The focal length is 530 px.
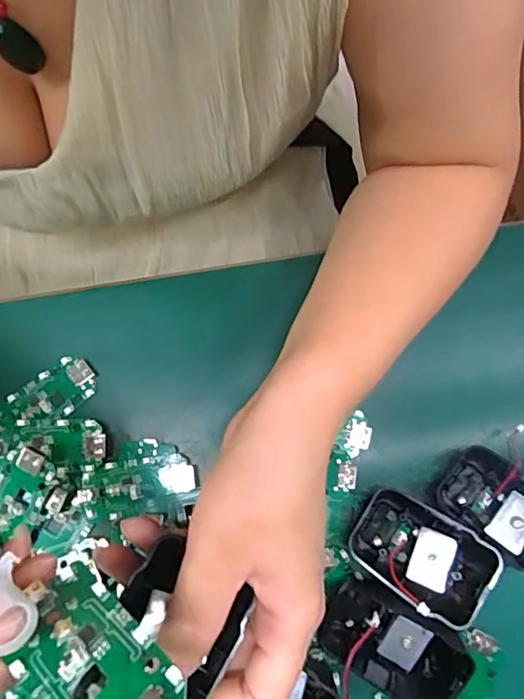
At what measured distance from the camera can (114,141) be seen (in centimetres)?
22.7

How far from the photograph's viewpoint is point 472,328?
0.330 metres

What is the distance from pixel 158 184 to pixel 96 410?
0.137 metres

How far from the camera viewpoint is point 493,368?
1.055 feet

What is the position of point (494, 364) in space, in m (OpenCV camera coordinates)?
(0.144, 0.009, 0.322)

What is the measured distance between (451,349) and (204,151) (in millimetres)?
191

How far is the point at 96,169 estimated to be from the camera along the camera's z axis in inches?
9.56

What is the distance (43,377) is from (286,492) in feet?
0.630

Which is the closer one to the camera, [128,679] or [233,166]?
[128,679]

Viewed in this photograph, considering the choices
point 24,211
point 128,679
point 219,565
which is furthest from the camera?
point 24,211

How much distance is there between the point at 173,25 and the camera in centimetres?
18.7

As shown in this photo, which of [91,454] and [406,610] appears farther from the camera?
[91,454]

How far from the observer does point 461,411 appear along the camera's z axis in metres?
0.316

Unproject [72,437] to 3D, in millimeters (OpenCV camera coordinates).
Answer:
(-107, 50, 298)

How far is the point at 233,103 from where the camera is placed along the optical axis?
0.224 meters

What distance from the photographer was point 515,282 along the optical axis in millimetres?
337

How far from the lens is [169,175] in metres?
0.259

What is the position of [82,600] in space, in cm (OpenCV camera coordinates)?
(-5.4, 7.6, 16.1)

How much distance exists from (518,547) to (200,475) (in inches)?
6.93

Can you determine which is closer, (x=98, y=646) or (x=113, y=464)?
(x=98, y=646)

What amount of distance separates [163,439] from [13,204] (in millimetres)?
148

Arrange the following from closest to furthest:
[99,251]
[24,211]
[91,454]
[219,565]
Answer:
[219,565] < [24,211] < [91,454] < [99,251]

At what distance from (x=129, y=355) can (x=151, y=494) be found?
0.084 metres
